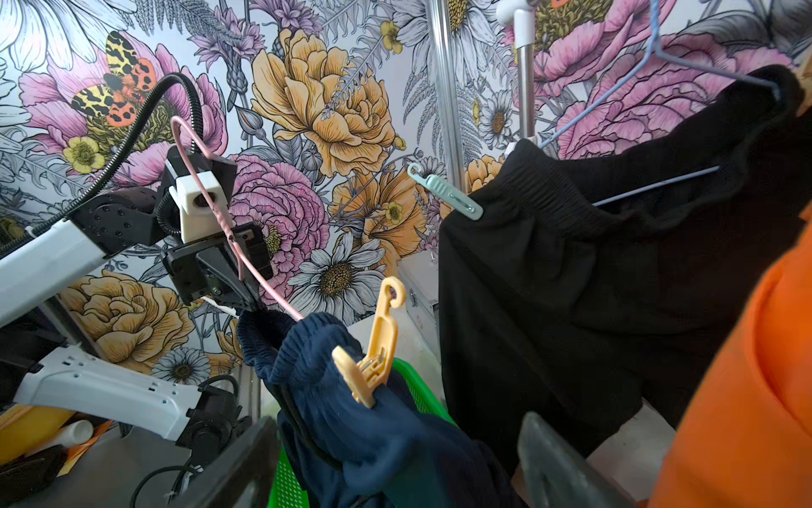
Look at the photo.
[request] am i left of the pale yellow clothespin near (374, 346)
(Y/N)
[reply] N
[request] Distance the end effector must still advance to come level with the pale yellow clothespin near (374, 346)? Tell me briefly.
[reply] Looks like 0.063 metres.
